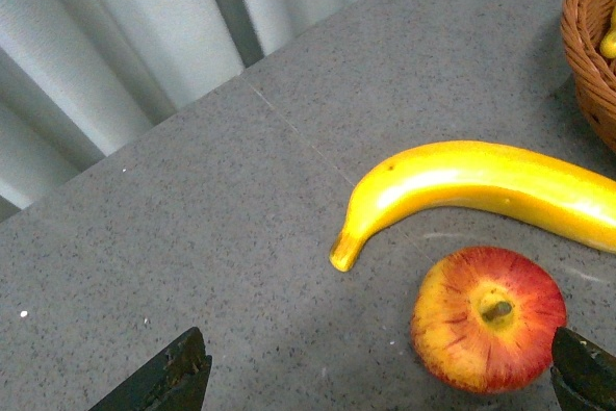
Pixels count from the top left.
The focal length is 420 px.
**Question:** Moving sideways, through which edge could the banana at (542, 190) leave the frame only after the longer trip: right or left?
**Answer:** left

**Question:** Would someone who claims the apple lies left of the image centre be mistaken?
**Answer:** yes

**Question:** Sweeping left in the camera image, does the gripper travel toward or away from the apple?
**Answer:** away from

